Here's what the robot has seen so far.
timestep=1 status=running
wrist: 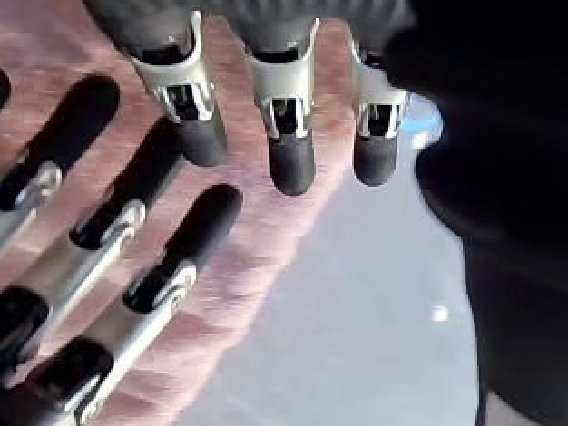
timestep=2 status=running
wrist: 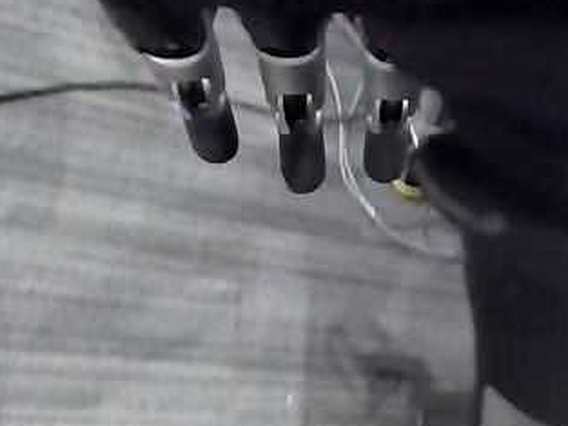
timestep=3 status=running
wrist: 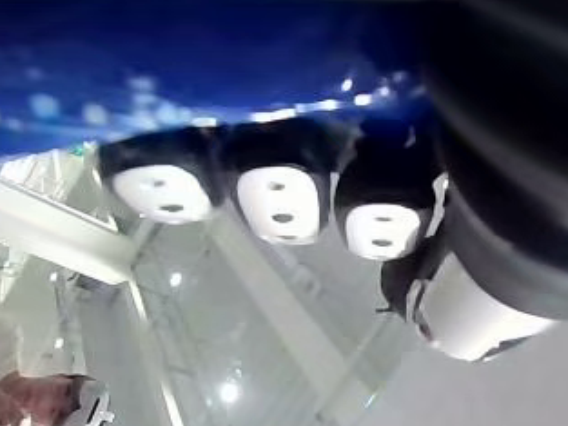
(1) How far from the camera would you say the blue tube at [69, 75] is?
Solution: 6.1 cm
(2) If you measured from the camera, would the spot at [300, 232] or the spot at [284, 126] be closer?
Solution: the spot at [284, 126]
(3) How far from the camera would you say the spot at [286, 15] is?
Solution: 6.6 cm
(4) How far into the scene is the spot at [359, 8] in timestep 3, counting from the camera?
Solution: 7.2 cm
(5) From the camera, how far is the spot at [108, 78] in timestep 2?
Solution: 62.0 cm
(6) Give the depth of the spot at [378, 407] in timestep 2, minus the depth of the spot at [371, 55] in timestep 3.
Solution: 54.9 cm
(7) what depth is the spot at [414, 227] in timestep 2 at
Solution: 69.7 cm
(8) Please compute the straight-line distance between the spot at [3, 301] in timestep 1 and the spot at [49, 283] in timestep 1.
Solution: 1.2 cm
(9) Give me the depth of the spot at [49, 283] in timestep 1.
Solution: 15.2 cm
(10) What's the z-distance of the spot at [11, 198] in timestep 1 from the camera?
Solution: 15.6 cm
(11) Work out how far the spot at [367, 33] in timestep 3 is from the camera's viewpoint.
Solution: 7.3 cm
